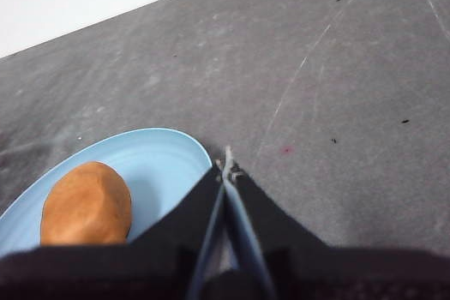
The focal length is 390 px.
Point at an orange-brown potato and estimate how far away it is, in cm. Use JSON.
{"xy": [87, 209], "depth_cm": 24.7}
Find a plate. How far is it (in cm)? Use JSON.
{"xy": [161, 162], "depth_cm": 33.7}
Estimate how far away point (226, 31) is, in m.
0.526
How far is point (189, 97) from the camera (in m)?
0.423
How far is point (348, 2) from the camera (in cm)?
46.1
